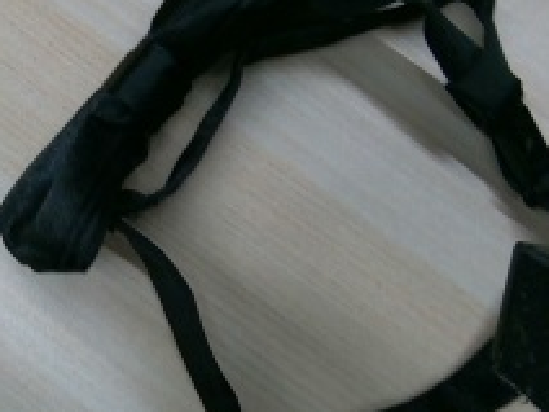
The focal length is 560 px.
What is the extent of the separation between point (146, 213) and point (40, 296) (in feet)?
0.12

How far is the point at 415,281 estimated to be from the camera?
5.83 inches

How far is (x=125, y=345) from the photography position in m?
0.14

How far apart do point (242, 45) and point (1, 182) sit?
72 mm

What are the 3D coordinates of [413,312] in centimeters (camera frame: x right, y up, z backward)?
(3.3, -2.7, -14.8)

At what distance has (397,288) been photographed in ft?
0.48

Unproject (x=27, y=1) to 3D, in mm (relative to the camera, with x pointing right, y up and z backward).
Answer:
(-67, 56, -144)

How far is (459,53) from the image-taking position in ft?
0.49

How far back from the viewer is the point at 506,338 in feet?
0.32

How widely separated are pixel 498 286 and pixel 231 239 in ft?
0.22

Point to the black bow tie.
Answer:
[169, 94]

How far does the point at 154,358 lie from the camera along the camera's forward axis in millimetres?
139

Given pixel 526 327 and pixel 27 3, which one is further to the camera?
pixel 27 3

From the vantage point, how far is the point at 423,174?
5.93 inches

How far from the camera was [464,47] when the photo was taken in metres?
0.15

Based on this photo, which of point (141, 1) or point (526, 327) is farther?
point (141, 1)

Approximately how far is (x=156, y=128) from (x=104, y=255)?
3.5 centimetres
